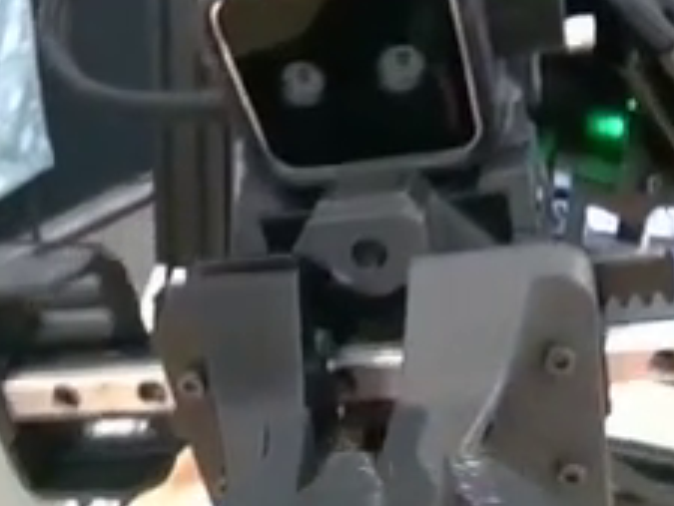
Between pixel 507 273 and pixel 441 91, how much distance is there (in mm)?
41

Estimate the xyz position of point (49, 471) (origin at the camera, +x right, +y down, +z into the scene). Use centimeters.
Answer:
(-6.7, 5.1, 22.3)

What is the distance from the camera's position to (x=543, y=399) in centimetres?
16.2

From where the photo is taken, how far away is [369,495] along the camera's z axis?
0.09m

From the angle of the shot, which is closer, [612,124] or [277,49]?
[277,49]

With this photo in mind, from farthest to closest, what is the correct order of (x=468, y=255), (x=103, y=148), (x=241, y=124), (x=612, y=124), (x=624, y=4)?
(x=103, y=148) > (x=612, y=124) > (x=624, y=4) > (x=241, y=124) > (x=468, y=255)

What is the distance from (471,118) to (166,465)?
10.5 cm

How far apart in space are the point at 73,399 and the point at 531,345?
0.340 ft

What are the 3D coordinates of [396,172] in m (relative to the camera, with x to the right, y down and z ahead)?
(0.012, -0.015, 0.190)

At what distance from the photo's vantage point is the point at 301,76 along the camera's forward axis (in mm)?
181

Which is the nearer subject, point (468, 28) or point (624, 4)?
point (468, 28)

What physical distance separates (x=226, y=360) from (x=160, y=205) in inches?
14.73

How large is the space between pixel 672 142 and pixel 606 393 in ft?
0.40

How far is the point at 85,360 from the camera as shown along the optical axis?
0.21 metres

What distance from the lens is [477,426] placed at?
5.86 inches

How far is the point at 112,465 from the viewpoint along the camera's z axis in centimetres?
22.2

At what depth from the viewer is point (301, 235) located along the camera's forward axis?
19.4 cm

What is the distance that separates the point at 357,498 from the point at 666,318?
0.331ft

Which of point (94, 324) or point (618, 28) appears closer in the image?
point (94, 324)

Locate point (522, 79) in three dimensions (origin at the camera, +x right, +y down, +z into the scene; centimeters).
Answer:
(3.6, -3.4, 19.5)

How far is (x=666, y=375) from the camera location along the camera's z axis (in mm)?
171

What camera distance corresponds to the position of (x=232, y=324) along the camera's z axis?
16.8 cm

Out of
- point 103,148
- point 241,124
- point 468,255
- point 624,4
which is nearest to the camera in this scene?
point 468,255
